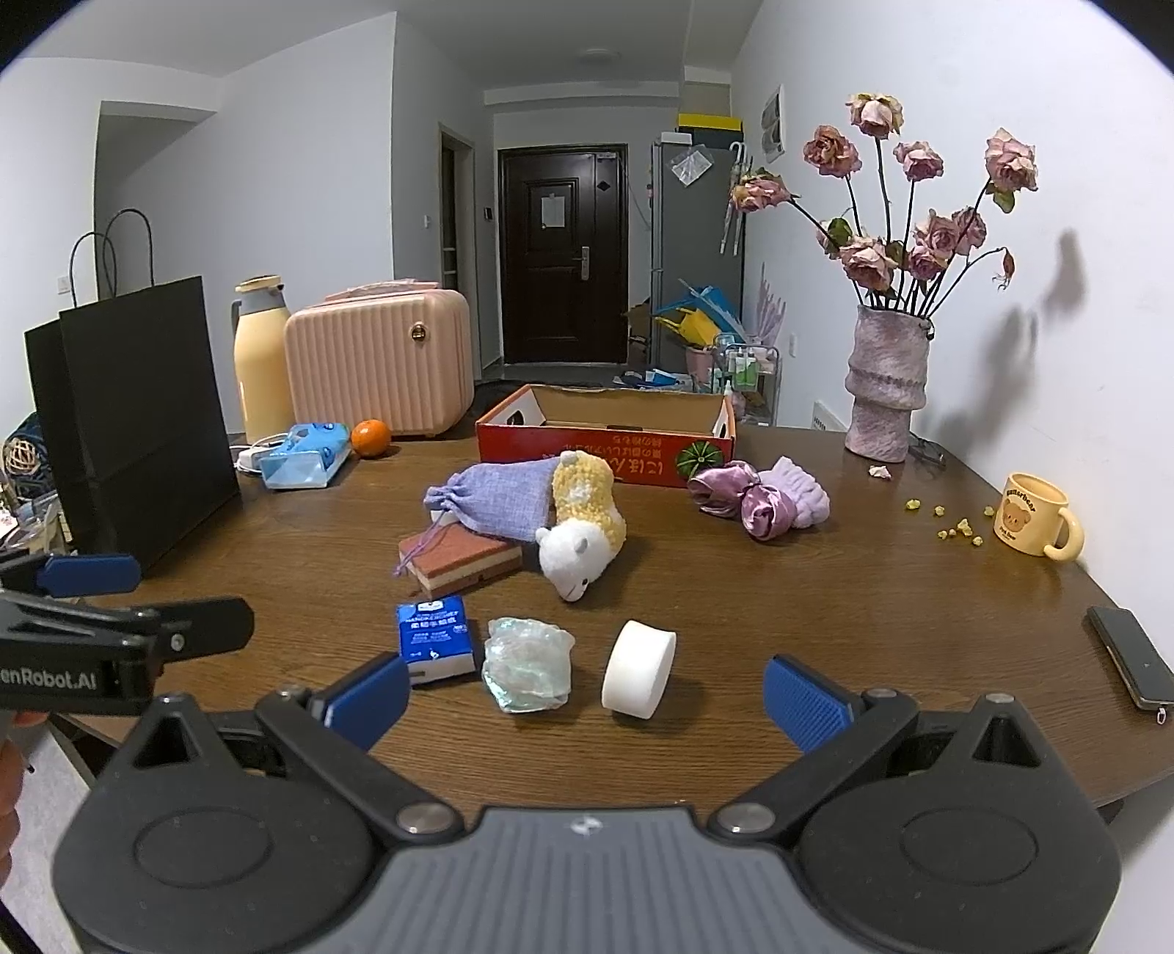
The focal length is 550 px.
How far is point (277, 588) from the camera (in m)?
0.48
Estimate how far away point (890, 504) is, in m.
0.65
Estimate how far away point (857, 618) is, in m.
0.44
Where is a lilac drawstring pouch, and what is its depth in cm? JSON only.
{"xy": [499, 494], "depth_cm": 50.1}
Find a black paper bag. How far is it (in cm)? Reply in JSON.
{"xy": [139, 418], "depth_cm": 47.6}
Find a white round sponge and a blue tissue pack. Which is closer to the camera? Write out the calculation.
White round sponge: pixel (638, 668), depth ≈ 32.4 cm
Blue tissue pack: pixel (434, 637), depth ≈ 38.8 cm
Compare the depths: 32.4 < 38.8
Closer to the camera: white round sponge
